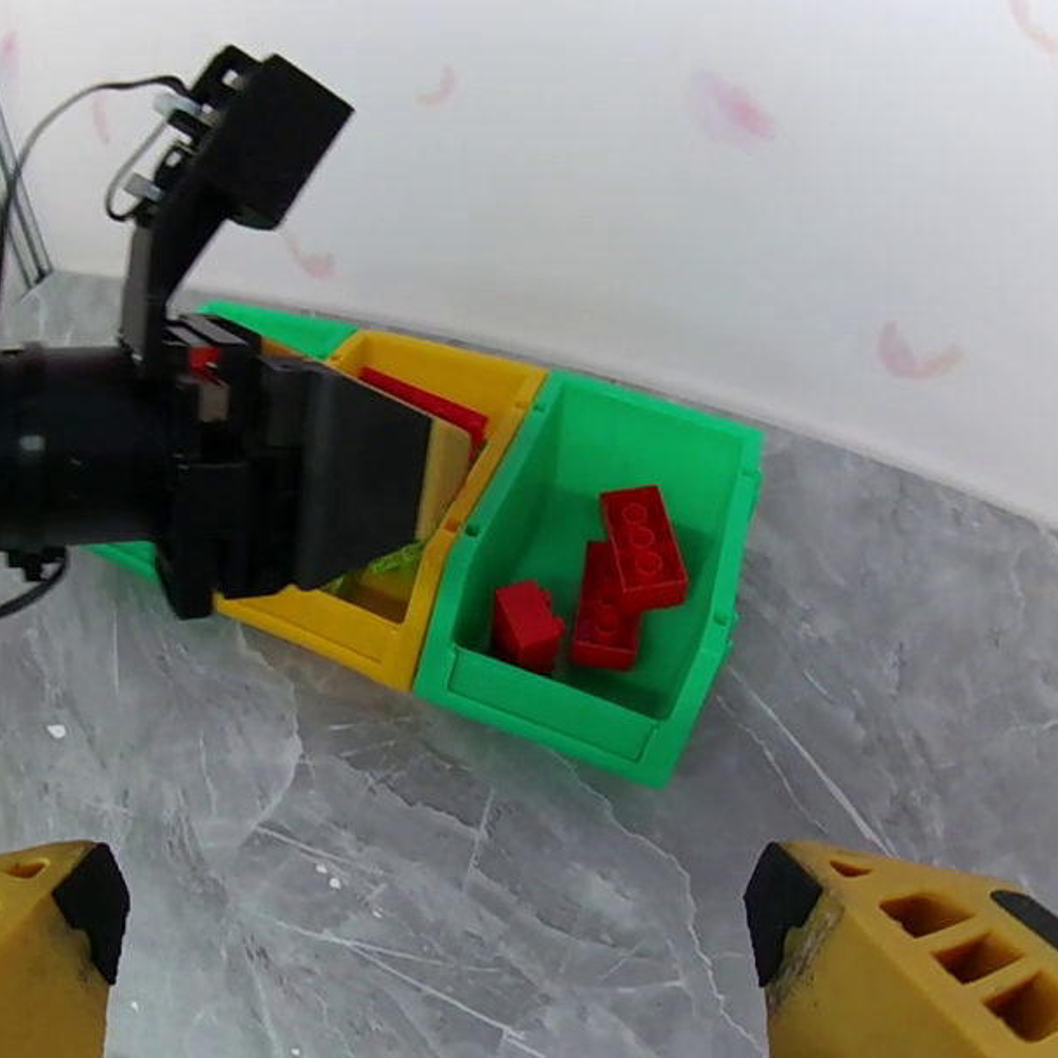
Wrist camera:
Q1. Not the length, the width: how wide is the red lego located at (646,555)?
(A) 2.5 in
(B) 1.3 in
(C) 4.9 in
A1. B

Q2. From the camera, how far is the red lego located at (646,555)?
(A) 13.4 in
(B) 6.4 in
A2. A

